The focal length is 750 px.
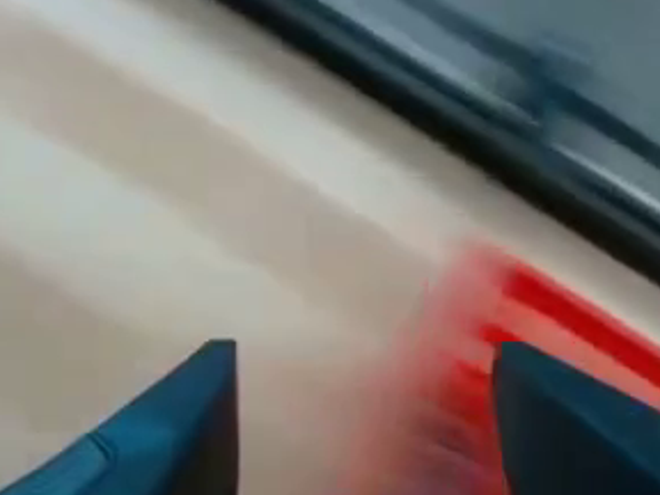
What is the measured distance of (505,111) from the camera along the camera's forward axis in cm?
31.3

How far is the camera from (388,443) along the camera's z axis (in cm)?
25.7

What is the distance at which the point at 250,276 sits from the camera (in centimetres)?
26.7

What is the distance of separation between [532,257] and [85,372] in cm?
18.4

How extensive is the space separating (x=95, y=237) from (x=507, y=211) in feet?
0.555

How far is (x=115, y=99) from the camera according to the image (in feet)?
0.917

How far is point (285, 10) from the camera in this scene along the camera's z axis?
0.309 metres

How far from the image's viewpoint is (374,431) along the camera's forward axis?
0.842ft

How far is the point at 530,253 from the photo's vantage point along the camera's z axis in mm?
314

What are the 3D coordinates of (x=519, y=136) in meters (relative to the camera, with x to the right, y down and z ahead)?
(0.077, -0.045, 0.309)

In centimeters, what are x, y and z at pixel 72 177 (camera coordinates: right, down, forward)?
(-9.0, -2.4, 26.0)

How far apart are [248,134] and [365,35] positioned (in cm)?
7.0

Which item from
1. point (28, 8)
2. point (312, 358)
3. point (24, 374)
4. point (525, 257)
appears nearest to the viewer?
point (24, 374)

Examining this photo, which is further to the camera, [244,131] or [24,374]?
[244,131]

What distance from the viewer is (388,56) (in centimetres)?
31.8

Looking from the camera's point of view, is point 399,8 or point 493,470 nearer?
point 493,470

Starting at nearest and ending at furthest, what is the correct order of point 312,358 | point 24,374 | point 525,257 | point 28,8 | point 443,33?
1. point 24,374
2. point 312,358
3. point 28,8
4. point 525,257
5. point 443,33

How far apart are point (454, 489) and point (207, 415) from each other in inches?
7.80

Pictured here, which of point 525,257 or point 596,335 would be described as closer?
point 596,335

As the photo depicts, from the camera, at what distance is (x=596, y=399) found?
0.085 meters

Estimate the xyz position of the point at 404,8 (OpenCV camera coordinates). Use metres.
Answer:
(0.157, -0.510, 1.604)

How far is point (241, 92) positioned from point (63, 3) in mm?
77
